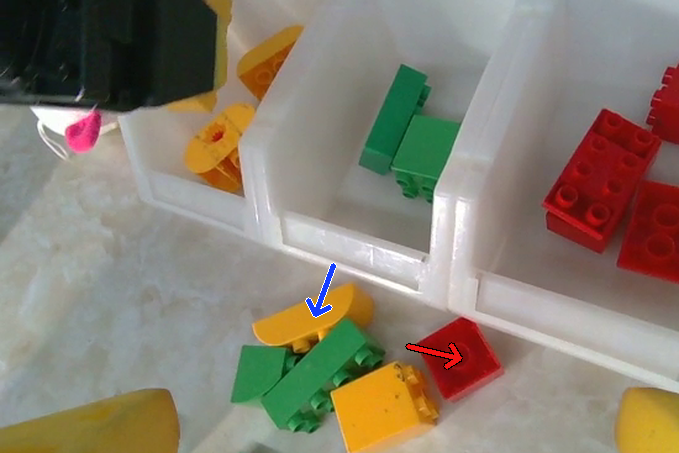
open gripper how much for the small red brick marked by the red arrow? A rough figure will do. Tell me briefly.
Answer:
About 3 cm across.
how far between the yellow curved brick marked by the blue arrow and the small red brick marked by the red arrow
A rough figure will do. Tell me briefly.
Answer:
Best guess: 8 cm.
